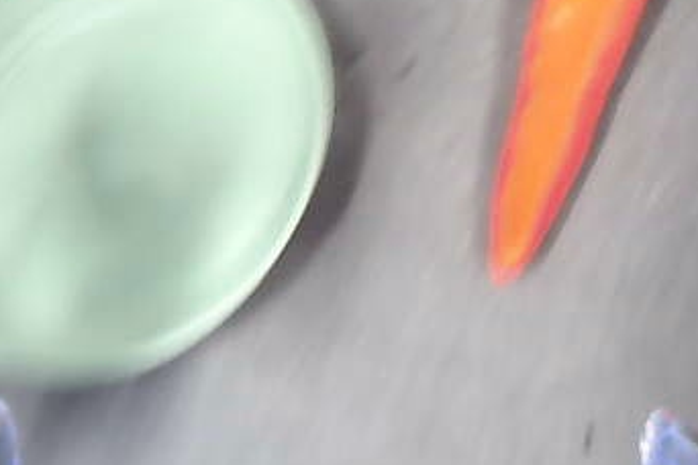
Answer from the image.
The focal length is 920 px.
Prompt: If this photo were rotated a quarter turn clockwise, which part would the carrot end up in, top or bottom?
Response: bottom

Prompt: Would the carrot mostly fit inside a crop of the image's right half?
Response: yes

